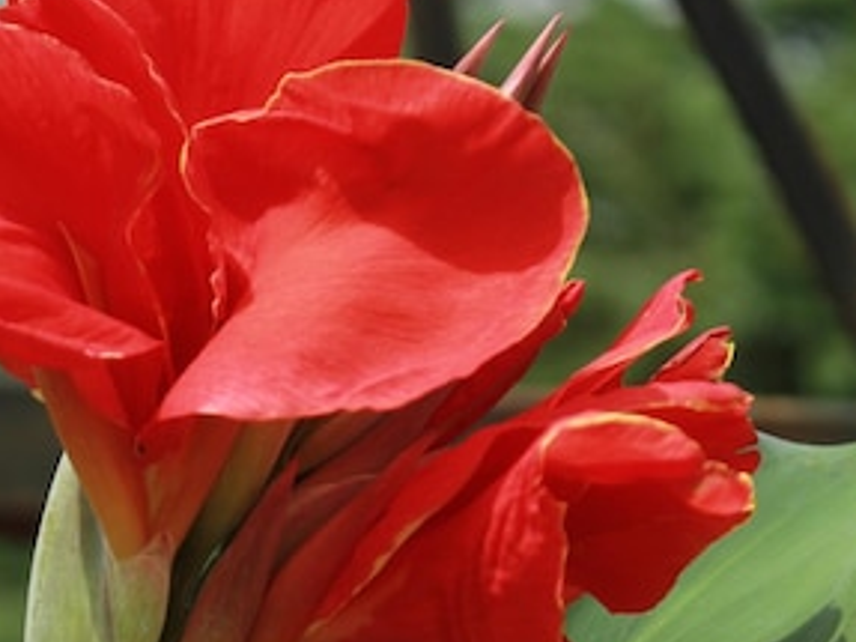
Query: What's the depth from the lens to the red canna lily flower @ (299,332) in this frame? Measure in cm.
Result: 60.1 centimetres.
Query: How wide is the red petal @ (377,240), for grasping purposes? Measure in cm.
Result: 5.8 centimetres.
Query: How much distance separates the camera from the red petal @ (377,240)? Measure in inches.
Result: 24.0 inches.
